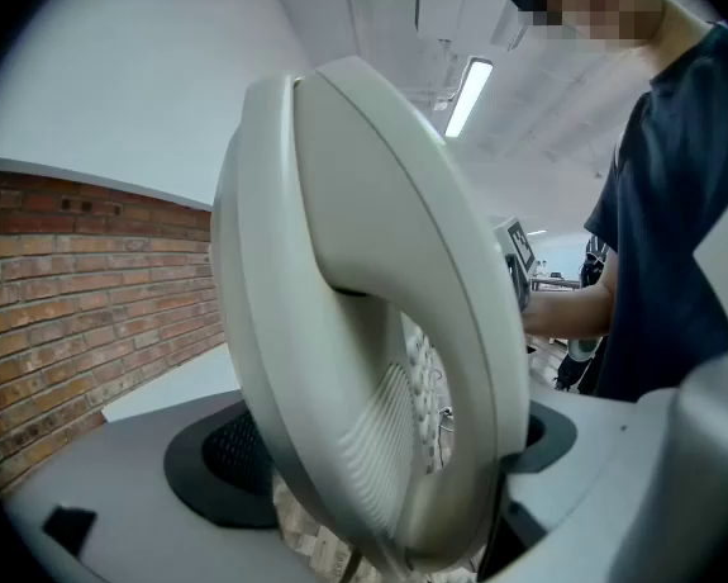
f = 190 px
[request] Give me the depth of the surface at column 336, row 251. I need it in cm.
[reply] approximately 6.5 centimeters
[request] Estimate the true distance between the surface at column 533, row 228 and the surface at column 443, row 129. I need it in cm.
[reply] approximately 260.2 centimeters
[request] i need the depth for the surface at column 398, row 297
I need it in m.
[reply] approximately 0.063 meters
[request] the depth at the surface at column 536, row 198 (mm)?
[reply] approximately 2576 millimeters
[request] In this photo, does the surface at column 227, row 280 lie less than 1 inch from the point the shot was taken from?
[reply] no
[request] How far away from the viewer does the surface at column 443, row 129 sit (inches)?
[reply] approximately 79.2 inches
